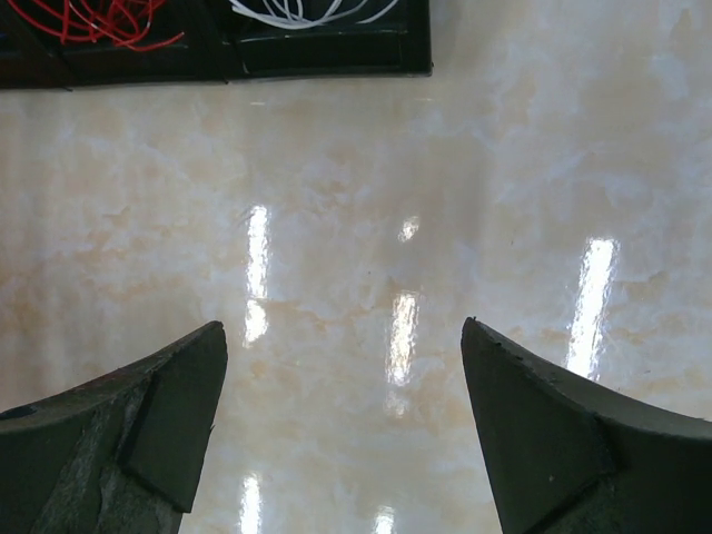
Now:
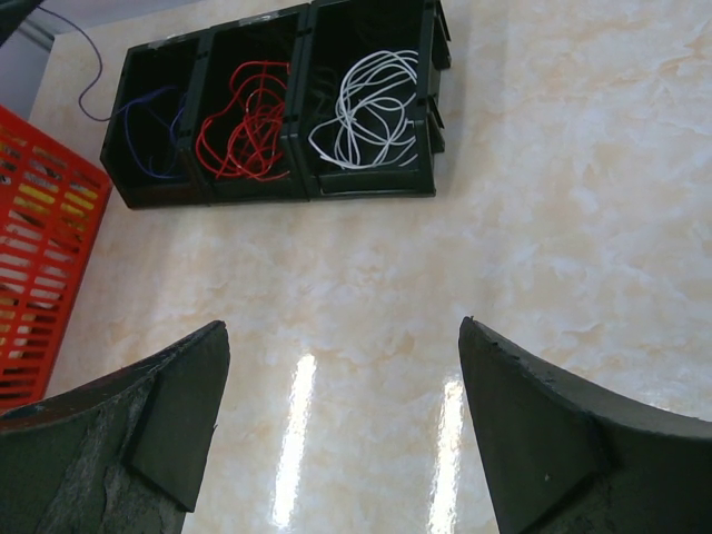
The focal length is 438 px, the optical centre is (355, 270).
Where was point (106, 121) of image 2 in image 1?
out of view
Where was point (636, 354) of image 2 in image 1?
[707, 313]
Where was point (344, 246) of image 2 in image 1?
[290, 152]
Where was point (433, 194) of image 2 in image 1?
[428, 71]
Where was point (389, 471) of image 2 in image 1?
[375, 445]
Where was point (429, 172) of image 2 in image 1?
[426, 37]
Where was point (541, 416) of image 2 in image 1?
on the gripper
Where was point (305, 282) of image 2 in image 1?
[239, 206]
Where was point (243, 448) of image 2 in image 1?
hidden
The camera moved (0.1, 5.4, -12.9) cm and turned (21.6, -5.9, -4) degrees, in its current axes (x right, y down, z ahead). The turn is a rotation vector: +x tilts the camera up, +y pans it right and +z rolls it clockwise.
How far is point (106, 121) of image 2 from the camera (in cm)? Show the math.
Same point in image 1: out of view, so can't triangulate
Estimated depth: about 61.8 cm
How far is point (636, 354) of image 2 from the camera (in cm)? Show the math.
Same point in image 1: (707, 313)
Lens distortion: small
Corrected for the turn = (707, 313) rotated by (-21.6, 5.9, 4) degrees = (836, 545)
Disparity in x = 836 - 636 = 200 px
Pixels from centre = 836 - 355 = 481 px
Depth = (focal length * move right - pixels from centre * move ahead) / disparity = (438 * 0.1 - 481 * (-12.9)) / 200 = (43.8 - (-6204.9)) / 200 = 6248.7 / 200 = 31.2 cm
